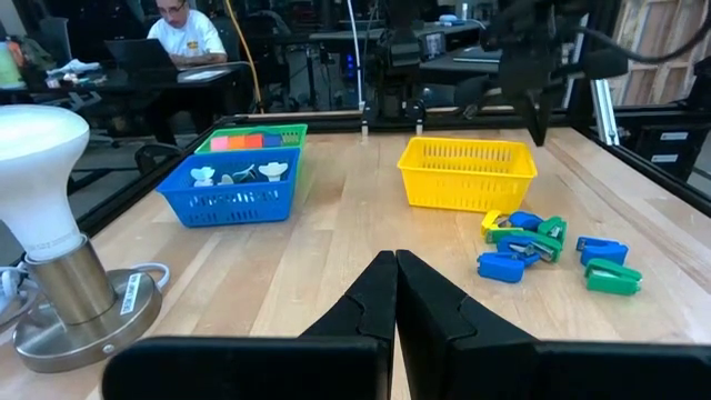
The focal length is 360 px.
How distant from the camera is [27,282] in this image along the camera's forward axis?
326mm

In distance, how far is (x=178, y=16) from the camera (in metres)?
2.084

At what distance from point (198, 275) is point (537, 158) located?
1.659ft

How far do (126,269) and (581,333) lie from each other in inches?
15.30

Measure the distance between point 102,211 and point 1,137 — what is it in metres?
0.285

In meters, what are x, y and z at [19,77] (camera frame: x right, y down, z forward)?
(-2.230, -0.833, 2.344)

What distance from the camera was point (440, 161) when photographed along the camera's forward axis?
0.511m

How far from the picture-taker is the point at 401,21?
2.007ft

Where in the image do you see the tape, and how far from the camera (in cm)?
(247,141), 54.1 cm

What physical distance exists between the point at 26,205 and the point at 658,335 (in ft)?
1.432

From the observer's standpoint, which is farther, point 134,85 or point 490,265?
point 134,85

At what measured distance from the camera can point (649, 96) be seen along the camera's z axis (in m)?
2.840

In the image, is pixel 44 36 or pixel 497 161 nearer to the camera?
pixel 497 161

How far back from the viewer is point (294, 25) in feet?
9.075

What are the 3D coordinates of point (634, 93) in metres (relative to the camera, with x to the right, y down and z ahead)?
(2.222, -0.885, 2.859)

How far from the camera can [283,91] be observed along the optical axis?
117.93 inches

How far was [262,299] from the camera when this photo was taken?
0.313 m

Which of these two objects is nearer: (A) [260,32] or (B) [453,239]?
(B) [453,239]
